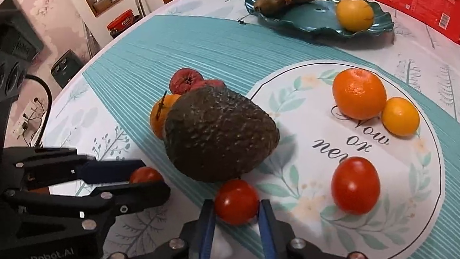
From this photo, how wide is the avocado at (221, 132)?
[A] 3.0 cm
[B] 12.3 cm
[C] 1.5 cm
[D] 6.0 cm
D
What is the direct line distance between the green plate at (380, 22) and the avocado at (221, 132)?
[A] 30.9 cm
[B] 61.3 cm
A
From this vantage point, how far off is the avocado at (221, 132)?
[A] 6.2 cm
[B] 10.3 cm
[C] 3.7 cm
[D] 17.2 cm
B
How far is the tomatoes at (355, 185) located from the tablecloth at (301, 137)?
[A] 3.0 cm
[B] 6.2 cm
B
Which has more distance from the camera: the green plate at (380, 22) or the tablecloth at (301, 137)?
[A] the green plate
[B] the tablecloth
A
